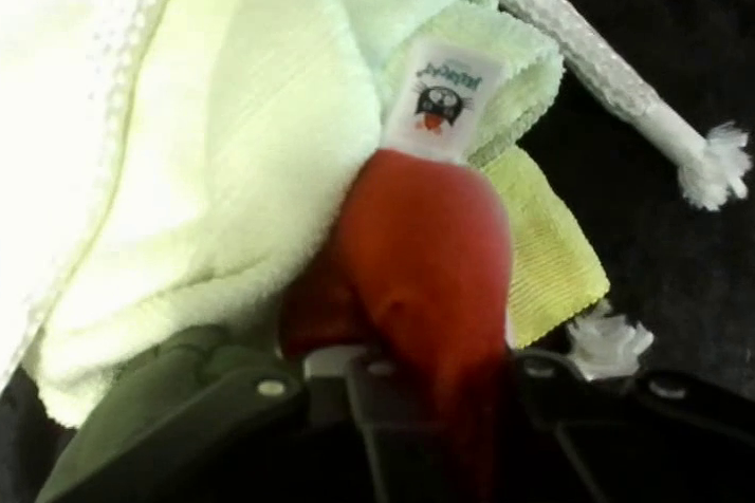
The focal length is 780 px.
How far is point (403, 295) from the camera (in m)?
0.141
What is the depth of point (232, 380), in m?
0.121
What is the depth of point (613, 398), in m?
0.122
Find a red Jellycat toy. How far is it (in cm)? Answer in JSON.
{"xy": [401, 287], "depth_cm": 14.2}
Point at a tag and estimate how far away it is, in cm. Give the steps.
Location: (453, 79)
Opposite edges: (400, 88), (482, 116)
Size in pixels = sqrt((482 - 400)**2 + (116 - 88)**2) = 87 px
Physical size ~ 1.9 cm
Depth = focal length * physical size / size in pixels = 780 * 1.9 / 87 = 17.0 cm
